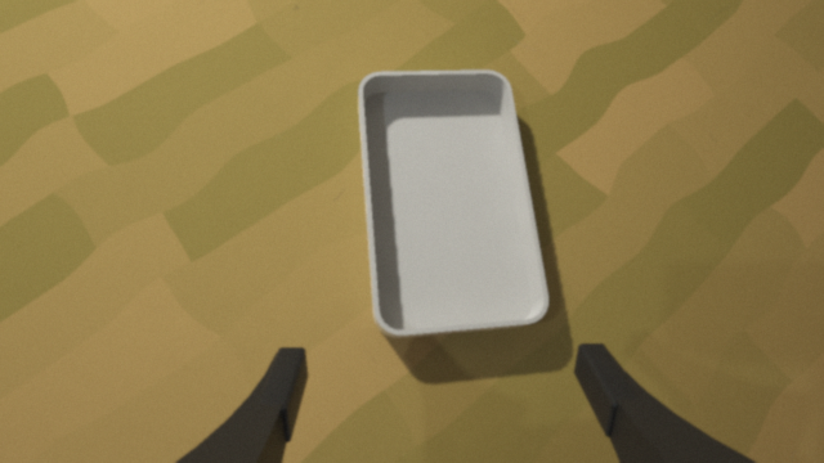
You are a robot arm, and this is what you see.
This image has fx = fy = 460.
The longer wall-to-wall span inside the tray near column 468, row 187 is 10.7 cm.
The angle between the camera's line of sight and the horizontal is 72 deg.
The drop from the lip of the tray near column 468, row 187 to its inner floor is 1.3 cm.
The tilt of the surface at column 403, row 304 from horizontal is 0 deg.
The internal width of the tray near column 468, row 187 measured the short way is 6.3 cm.
